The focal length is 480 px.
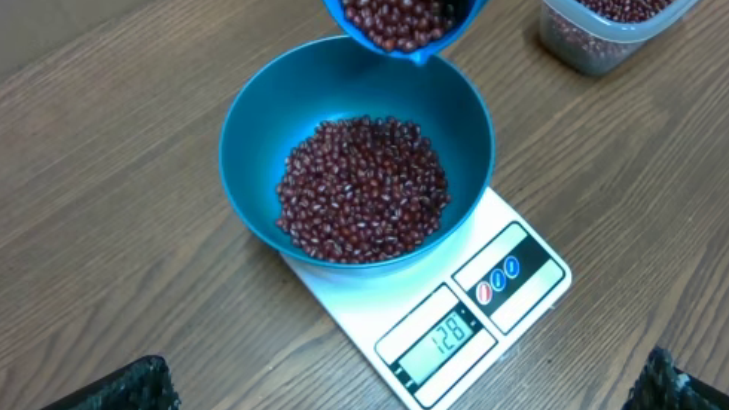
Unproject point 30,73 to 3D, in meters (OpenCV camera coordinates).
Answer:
(-0.306, -0.121, 0.477)

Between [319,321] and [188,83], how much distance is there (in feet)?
0.842

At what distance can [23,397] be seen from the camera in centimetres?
34.3

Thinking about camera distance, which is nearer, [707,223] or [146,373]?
[146,373]

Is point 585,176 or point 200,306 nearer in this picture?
point 200,306

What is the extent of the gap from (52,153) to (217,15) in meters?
0.197

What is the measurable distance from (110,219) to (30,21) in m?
0.209

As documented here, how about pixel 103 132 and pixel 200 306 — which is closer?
pixel 200 306

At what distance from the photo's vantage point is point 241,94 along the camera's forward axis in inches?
12.39

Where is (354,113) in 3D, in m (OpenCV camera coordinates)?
(-0.006, -0.071, 0.380)

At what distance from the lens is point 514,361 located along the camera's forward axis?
1.078 feet

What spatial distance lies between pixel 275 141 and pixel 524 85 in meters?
0.235

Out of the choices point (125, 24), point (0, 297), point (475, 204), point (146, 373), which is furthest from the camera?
point (125, 24)

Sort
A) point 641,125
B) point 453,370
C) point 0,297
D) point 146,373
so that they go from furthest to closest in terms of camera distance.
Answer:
point 641,125, point 0,297, point 453,370, point 146,373

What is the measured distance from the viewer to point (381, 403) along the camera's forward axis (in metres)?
0.323

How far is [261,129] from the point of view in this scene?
1.113ft

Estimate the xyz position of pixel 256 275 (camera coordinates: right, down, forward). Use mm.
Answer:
(-80, 53, 371)

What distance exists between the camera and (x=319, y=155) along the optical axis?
356 millimetres

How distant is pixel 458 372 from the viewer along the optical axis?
0.314 metres

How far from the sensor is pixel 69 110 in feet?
1.489

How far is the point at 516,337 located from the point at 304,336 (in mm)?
149

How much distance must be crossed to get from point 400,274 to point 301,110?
140mm

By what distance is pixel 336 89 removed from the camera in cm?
36.6
